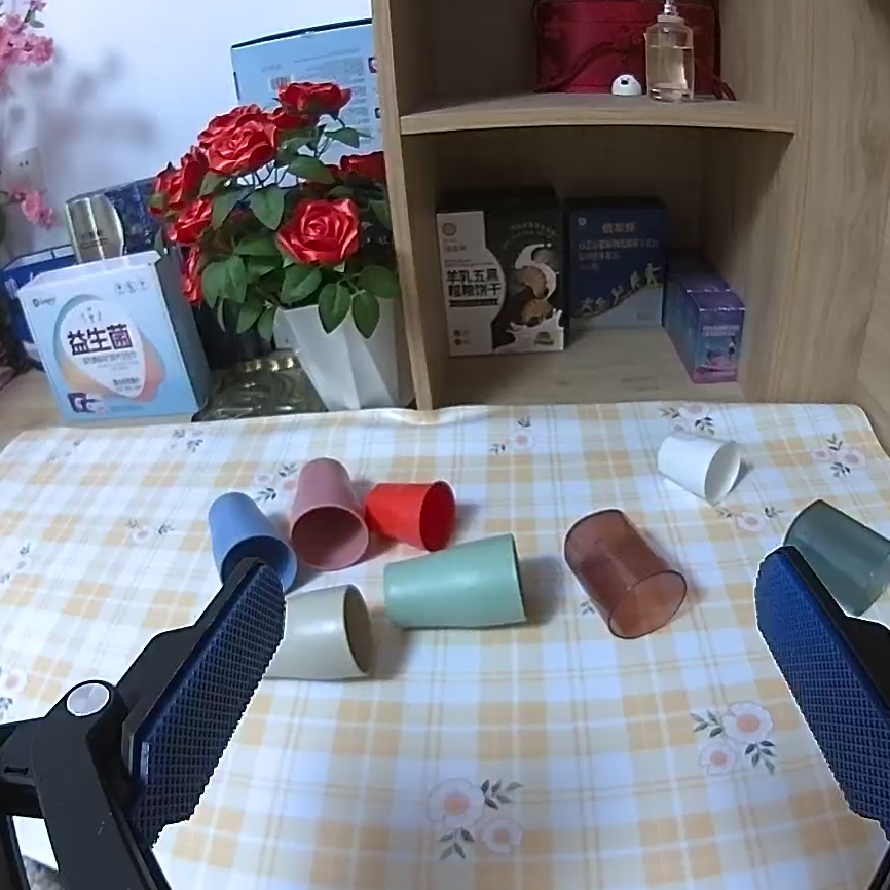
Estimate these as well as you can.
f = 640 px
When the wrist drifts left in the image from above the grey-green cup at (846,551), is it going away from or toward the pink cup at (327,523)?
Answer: toward
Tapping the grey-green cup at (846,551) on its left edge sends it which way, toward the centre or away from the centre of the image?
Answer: away from the centre
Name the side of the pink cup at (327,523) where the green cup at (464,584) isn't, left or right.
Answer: left
